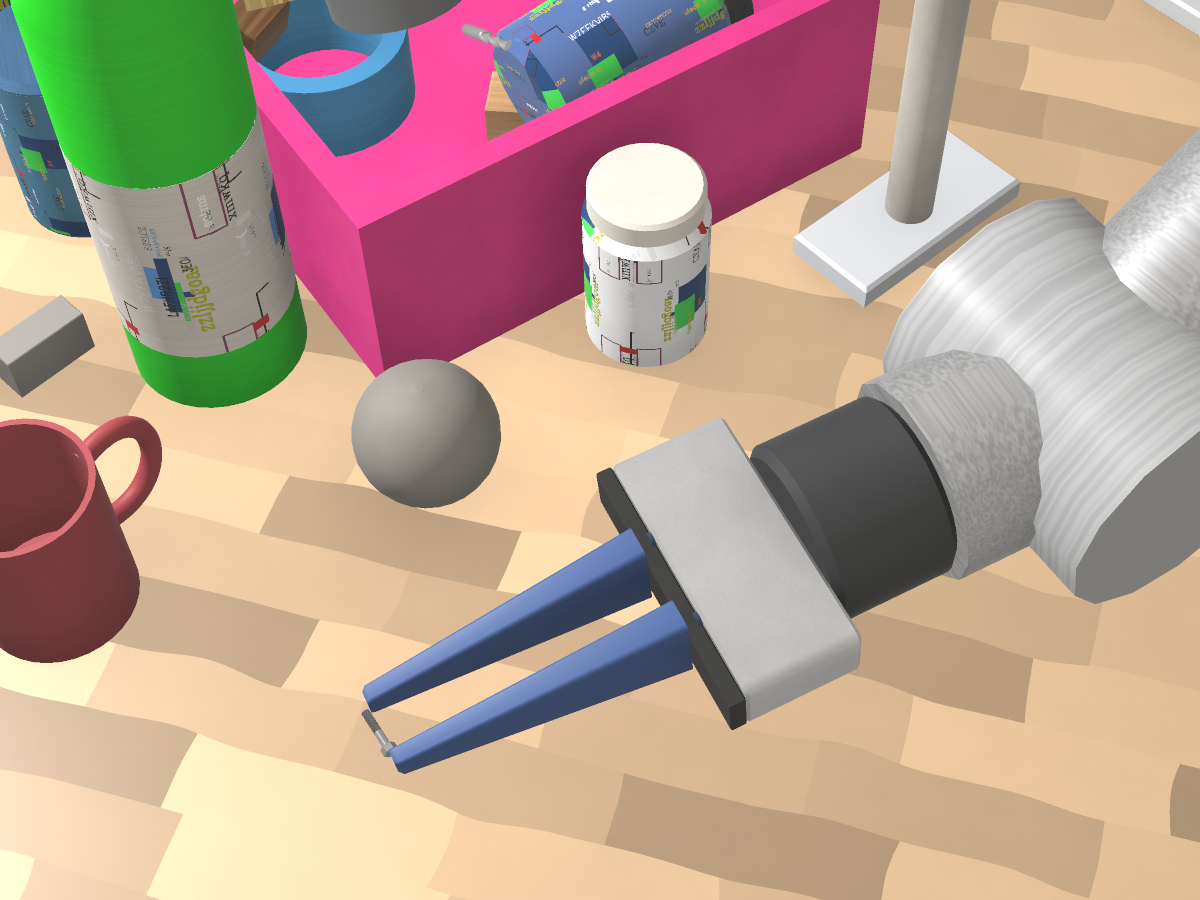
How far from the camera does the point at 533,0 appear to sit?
1.102m

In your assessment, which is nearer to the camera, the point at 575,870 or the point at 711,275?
the point at 575,870

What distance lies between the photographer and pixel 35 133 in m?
0.934

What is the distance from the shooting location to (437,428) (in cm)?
84.2

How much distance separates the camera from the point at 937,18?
0.864 m

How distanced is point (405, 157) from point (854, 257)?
0.833 ft

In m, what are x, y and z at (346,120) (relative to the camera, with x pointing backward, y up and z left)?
(-1.010, 0.178, 0.137)

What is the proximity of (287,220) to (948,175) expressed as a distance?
34.8 cm

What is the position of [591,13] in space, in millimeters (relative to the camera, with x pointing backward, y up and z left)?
(-941, 219, 4)

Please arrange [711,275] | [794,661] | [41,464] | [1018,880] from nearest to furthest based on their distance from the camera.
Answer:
[794,661] → [1018,880] → [41,464] → [711,275]

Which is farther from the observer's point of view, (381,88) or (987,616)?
(381,88)

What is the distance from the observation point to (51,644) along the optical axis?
834mm

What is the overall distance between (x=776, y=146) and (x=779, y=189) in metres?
0.035

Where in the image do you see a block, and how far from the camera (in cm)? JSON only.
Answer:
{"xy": [43, 345], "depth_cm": 92.7}

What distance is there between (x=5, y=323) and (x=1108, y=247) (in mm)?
582

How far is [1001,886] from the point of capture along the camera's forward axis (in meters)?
0.775

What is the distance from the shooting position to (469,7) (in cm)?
109.9

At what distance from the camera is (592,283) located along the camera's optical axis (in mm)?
905
